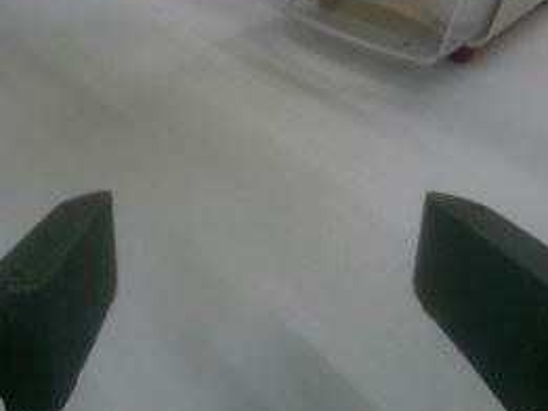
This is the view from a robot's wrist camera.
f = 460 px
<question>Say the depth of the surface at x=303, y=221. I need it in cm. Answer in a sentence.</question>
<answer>From the lens, the surface at x=303, y=221 is about 16.9 centimeters away.</answer>
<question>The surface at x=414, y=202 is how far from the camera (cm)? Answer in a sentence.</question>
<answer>The depth at the surface at x=414, y=202 is 18.1 centimeters.</answer>
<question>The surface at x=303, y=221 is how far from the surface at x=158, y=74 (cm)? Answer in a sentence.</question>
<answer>The surface at x=158, y=74 and the surface at x=303, y=221 sit about 11.8 centimeters from each other.</answer>
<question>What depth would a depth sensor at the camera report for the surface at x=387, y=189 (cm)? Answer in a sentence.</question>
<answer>By my estimate, the surface at x=387, y=189 is 18.4 centimeters from the camera.</answer>
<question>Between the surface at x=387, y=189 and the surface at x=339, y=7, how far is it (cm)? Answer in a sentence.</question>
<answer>From the surface at x=339, y=7 to the surface at x=387, y=189 it is 15.8 centimeters.</answer>
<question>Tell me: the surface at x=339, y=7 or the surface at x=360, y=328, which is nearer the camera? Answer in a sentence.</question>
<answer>For the surface at x=339, y=7 versus the surface at x=360, y=328, closer to the camera is the surface at x=360, y=328.</answer>
